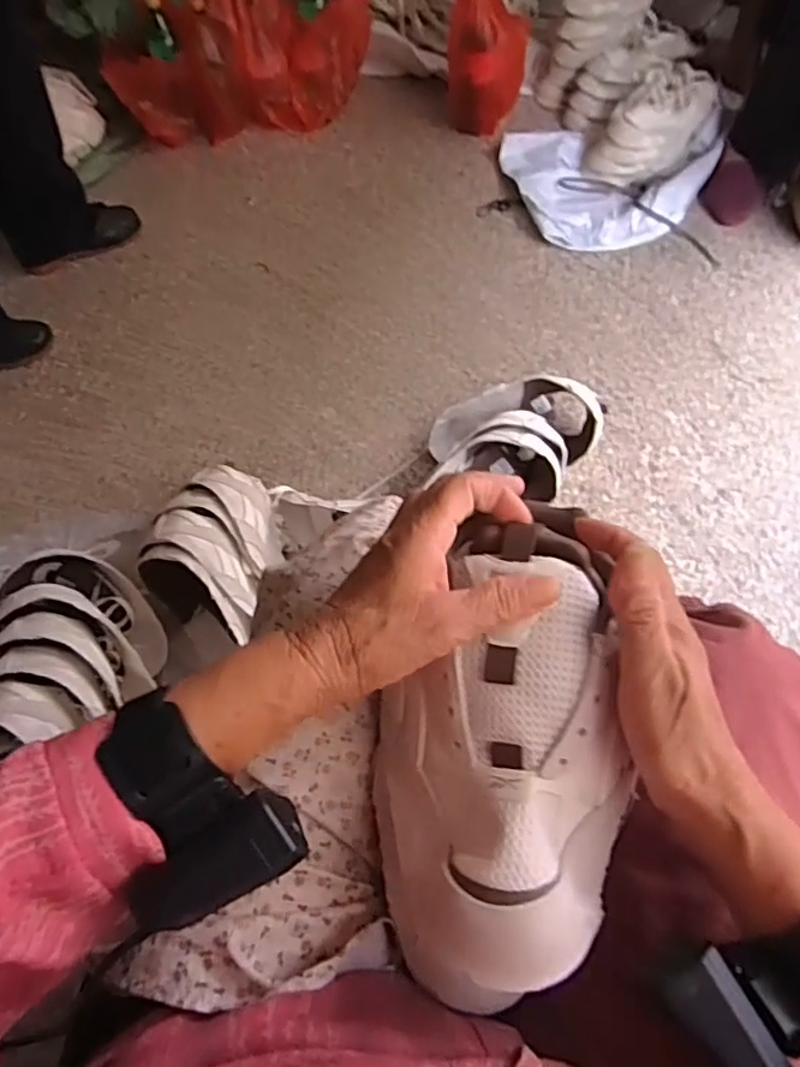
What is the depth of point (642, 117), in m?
1.22
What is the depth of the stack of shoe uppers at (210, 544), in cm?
87.6
